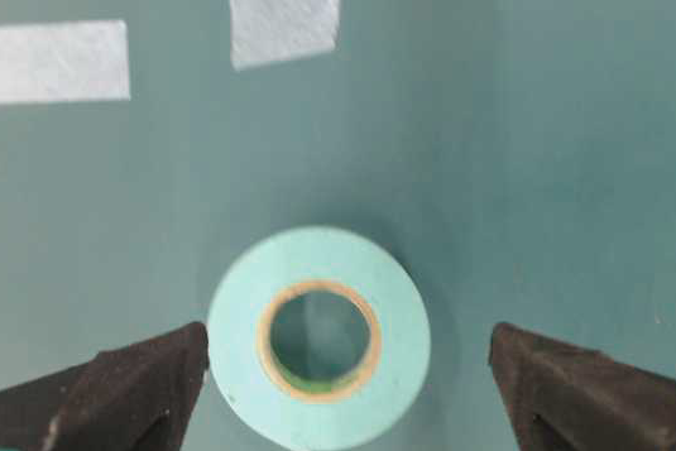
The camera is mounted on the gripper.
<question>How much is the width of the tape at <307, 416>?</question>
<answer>5.4 cm.</answer>
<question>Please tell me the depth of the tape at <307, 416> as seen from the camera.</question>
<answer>19.8 cm.</answer>
